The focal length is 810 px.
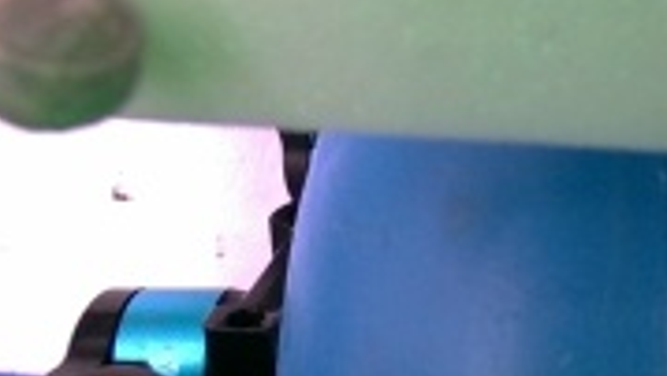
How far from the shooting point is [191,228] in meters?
0.329

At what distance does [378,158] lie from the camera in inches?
2.85

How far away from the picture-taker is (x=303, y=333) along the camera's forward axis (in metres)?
0.074

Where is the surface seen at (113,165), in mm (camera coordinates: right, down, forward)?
(-80, -8, 326)

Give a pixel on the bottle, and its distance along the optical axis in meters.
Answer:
[553,344], 0.062 meters

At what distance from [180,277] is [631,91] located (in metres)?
0.308

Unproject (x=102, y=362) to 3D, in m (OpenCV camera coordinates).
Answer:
(-0.024, 0.019, 0.093)

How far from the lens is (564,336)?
62mm

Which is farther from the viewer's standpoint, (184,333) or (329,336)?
(184,333)

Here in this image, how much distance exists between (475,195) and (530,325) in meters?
0.012

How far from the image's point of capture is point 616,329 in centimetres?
6.1

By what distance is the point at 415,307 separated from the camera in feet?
0.221

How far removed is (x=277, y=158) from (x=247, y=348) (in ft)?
0.741

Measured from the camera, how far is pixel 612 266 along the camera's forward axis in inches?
2.46

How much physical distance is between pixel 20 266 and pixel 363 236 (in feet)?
1.008

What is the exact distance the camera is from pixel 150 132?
0.319 metres
